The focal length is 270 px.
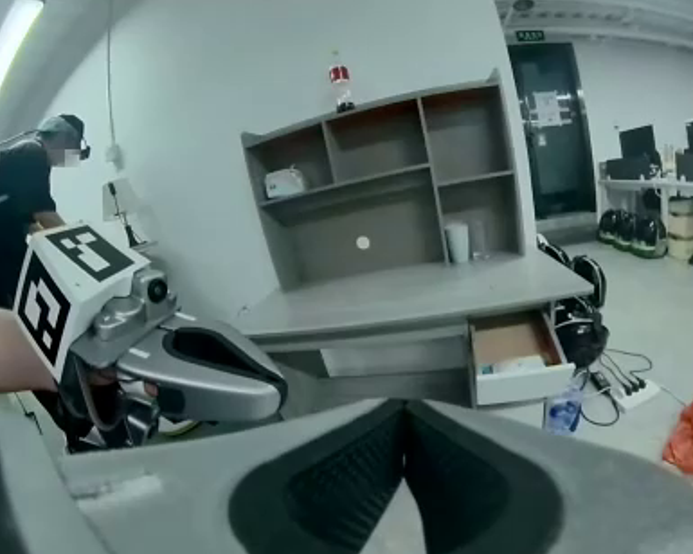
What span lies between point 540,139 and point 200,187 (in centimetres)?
372.5

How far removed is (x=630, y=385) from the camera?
738 millimetres

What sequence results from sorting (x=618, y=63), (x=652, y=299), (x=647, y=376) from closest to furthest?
(x=647, y=376), (x=652, y=299), (x=618, y=63)

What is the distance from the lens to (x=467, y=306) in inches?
22.00

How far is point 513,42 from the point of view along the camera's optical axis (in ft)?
6.96

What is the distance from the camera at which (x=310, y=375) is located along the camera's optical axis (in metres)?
1.09

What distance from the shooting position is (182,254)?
1.31 metres

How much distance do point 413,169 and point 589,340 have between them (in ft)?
3.20

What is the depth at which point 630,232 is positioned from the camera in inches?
73.28

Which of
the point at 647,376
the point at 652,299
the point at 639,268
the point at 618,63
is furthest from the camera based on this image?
the point at 618,63

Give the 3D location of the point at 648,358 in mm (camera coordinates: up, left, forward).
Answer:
(-454, -1486, 824)

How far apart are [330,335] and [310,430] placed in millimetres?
623

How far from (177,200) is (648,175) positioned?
3901 mm

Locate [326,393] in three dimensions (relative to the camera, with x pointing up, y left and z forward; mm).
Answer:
(-476, 92, 1095)

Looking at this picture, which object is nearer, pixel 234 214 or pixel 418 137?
pixel 418 137

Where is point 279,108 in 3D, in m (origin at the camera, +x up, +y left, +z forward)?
(0.627, 0.274, 0.939)

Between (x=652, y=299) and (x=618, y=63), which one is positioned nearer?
(x=652, y=299)

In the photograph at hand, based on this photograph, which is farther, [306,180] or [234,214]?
[234,214]

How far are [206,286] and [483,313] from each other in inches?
49.06

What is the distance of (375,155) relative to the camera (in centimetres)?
90.5

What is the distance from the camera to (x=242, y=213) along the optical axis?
1121 millimetres

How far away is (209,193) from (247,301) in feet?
1.66

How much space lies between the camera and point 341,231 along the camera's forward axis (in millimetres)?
1046
